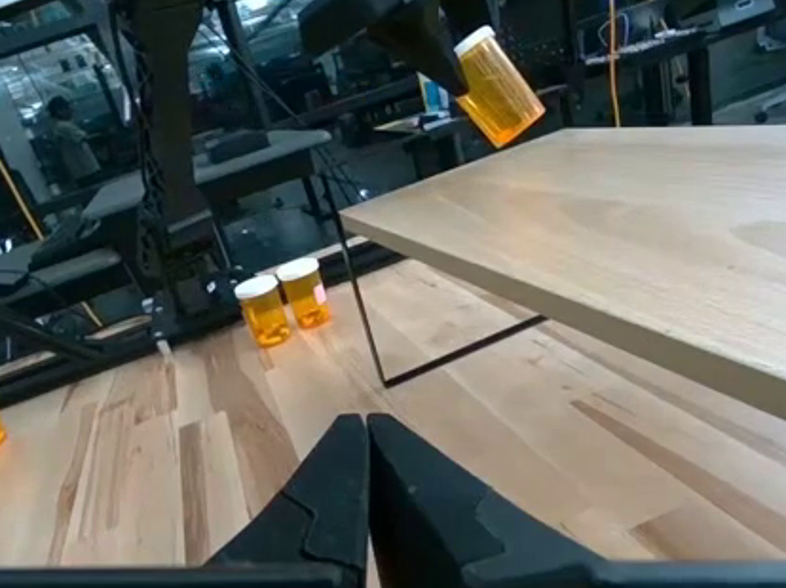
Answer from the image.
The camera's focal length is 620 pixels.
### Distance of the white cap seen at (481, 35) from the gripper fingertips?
370 mm

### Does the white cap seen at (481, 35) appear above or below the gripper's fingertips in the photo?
above

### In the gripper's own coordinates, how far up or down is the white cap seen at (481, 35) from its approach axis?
up: 97 mm

